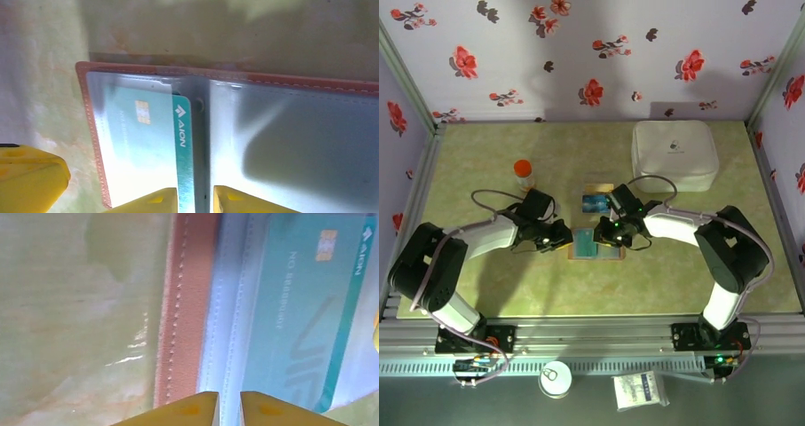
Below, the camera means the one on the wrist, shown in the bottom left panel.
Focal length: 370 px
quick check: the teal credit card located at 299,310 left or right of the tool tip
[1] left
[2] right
[2] right
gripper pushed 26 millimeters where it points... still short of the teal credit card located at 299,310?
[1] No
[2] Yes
[2] Yes
